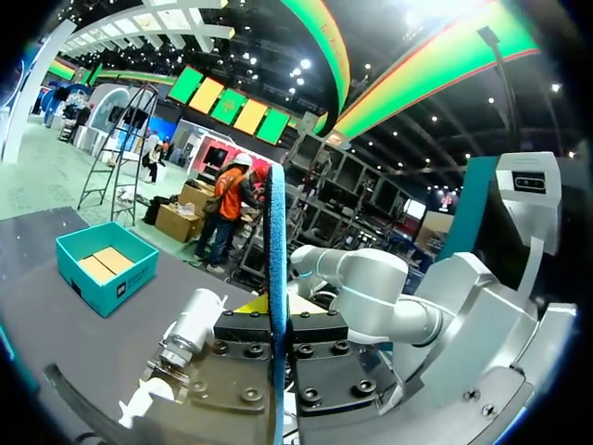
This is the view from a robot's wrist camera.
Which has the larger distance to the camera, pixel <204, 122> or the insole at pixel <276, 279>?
pixel <204, 122>
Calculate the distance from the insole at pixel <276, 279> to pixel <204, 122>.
803 centimeters
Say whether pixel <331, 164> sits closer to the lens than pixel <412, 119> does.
yes
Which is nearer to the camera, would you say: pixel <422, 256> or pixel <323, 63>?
pixel <323, 63>
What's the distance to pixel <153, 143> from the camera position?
412 centimeters
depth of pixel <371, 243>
256 centimeters
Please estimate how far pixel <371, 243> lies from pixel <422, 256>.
339 centimeters
